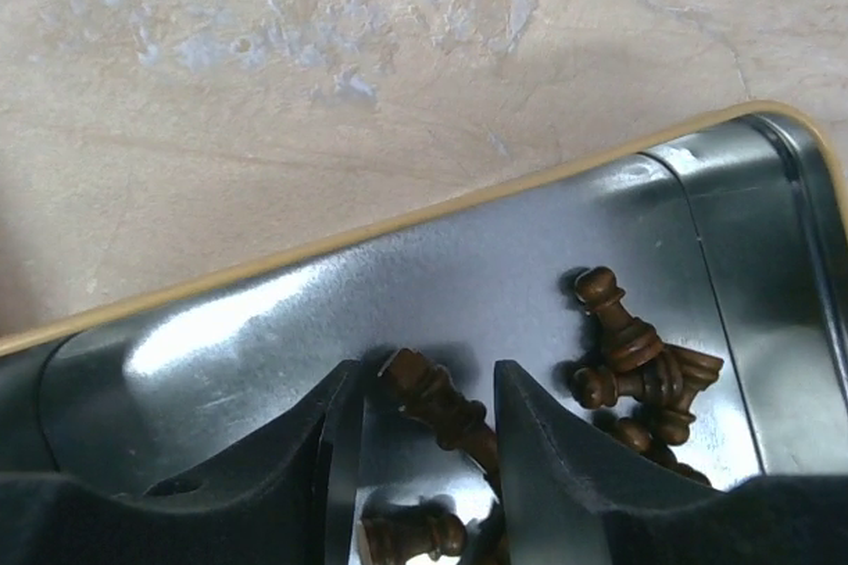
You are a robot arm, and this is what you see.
The gap between the jaw tips and the dark brown pawn located at (421, 532) is about 45 mm.
